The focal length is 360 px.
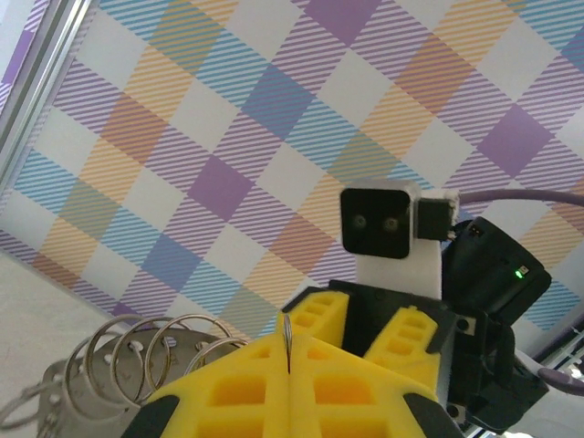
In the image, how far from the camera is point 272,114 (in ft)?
1.919

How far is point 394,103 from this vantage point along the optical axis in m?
0.571

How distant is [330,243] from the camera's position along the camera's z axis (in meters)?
0.648

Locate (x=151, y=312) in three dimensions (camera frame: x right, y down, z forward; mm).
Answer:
(-267, 183, 707)

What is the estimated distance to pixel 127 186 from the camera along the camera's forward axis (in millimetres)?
633

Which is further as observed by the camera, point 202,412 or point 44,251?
point 44,251

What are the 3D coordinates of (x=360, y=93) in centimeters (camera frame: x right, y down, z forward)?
(11.8, -20.2, 56.9)

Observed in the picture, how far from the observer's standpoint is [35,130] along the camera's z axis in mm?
603

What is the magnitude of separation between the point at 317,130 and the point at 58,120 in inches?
17.24

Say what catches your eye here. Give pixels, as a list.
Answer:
- thin ring [288, 336]

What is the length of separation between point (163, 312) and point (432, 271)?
0.620 m

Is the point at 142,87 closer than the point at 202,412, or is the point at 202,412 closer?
the point at 202,412

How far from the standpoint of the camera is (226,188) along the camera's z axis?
2.055ft

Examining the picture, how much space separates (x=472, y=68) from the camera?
0.549 meters

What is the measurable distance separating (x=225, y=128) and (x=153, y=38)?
17.5 centimetres

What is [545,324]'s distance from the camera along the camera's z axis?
2.220ft

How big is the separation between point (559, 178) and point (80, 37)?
0.815 metres

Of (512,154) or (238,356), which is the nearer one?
(238,356)
